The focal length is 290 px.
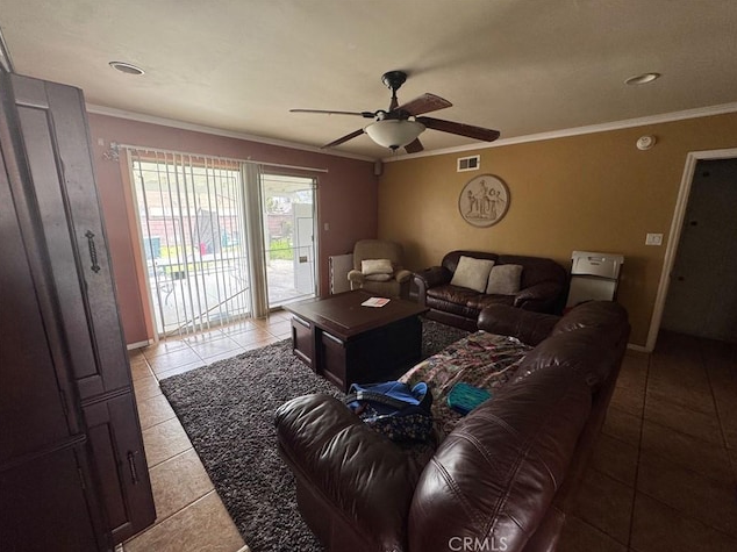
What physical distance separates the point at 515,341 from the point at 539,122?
92.5 inches

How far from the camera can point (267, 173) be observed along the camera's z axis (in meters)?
3.89

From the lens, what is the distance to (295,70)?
1.94m

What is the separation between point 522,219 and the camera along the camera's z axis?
12.3 feet

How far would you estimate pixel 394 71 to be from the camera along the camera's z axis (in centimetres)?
193

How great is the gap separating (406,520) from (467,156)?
13.9 ft

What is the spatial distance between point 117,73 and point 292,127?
1.56 meters

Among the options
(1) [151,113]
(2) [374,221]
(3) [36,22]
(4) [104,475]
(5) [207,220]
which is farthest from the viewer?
(2) [374,221]

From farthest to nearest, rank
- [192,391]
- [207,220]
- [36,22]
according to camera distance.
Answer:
[207,220], [192,391], [36,22]

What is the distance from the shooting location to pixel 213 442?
1.86 metres

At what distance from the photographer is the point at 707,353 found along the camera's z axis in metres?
3.05

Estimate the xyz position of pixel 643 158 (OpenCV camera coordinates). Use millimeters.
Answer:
(2716, -1161, 2898)

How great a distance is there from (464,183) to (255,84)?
3.01 metres

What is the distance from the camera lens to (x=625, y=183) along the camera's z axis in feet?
9.91

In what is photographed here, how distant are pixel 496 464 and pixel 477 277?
3.36 metres

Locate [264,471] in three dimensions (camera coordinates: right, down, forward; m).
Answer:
(-0.58, 1.10, 1.65)

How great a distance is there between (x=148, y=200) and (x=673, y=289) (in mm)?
6137

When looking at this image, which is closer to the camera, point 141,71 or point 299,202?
point 141,71

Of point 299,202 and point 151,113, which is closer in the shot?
point 151,113

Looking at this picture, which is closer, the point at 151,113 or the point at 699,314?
the point at 151,113

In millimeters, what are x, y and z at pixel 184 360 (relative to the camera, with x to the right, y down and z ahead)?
(-1816, 835, 2894)

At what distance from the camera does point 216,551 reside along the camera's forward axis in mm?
1283

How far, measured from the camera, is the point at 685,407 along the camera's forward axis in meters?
2.22
